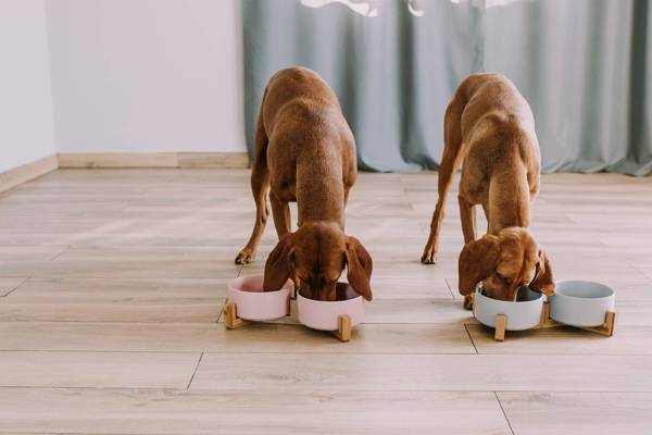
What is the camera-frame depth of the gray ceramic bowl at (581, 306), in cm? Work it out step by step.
Edge pixels: (548, 303), (614, 303)
True size across the view ≈ 20.0 cm
Apparent size = 614 − 548 = 66 px
Focal length ≈ 660 px
Distance from the camera = focal length × true size ÷ apparent size = 660 × 20.0 ÷ 66 = 200.0 cm
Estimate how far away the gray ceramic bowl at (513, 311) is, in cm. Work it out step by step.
Edge pixels: (473, 308), (542, 310)
True size across the view ≈ 20.9 cm
Apparent size = √((542 − 473)² + (310 − 308)²) = 69 px
Distance from the camera = focal length × true size ÷ apparent size = 660 × 20.9 ÷ 69 = 199.9 cm
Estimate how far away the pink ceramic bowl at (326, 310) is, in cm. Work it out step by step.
Edge pixels: (296, 317), (364, 301)
True size across the view ≈ 20.7 cm
Apparent size = √((364 − 296)² + (317 − 301)²) = 70 px
Distance from the camera = focal length × true size ÷ apparent size = 660 × 20.7 ÷ 70 = 195.2 cm
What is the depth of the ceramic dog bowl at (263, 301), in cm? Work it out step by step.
Edge pixels: (227, 294), (292, 294)
True size across the view ≈ 20.0 cm
Apparent size = 292 − 227 = 65 px
Distance from the camera = focal length × true size ÷ apparent size = 660 × 20.0 ÷ 65 = 203.1 cm
